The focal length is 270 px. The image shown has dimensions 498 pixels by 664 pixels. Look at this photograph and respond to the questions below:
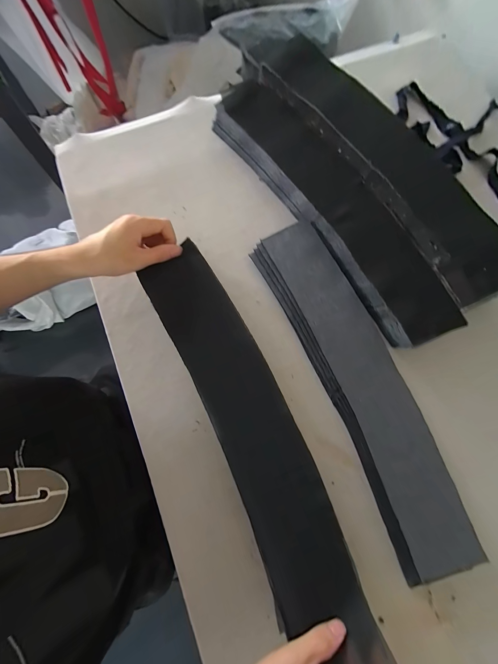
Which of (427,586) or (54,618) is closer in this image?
(54,618)

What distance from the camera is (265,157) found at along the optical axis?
0.428m

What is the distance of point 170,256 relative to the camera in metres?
0.360

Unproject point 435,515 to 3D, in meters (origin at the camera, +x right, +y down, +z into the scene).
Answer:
(0.241, 0.238, 0.347)

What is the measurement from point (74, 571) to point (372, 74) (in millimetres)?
878

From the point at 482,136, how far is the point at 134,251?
0.625 metres

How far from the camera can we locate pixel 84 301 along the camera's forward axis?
3.783 ft

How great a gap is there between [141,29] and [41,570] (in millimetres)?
1900

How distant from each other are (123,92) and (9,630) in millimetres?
1441

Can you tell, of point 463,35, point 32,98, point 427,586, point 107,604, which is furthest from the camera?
point 32,98

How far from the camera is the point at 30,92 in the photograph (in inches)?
38.93

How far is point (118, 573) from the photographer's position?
0.993 ft

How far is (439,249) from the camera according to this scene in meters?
0.369

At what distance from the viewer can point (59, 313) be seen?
1.168m

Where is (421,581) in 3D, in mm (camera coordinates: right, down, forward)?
(217, 315, 339)

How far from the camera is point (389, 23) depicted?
0.664 meters

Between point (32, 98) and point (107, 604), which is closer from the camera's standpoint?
point (107, 604)

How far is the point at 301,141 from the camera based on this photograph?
1.428ft

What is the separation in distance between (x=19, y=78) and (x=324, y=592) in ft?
5.205

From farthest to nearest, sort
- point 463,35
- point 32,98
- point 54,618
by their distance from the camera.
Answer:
point 32,98 > point 463,35 > point 54,618

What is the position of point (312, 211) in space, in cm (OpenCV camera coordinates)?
(10.0, -18.7, 41.9)

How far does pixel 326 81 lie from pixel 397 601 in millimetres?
756

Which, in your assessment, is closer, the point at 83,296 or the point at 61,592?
the point at 61,592
